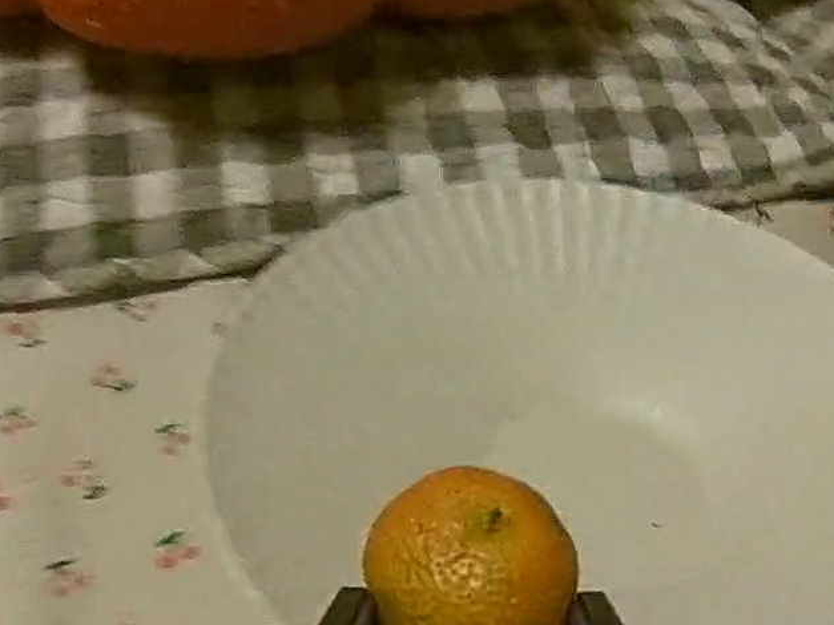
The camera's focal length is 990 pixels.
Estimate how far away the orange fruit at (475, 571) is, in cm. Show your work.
True span ≈ 3.0 cm
Opposite edges: (377, 607), (568, 538)
Span in the image = √((568 − 377)² + (607 − 538)²) = 203 px
Distance = focal length × true span / span in the image = 990 × 3.0 / 203 = 14.6 cm
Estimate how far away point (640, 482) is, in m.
0.28
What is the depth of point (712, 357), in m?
0.31
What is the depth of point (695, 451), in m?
0.29
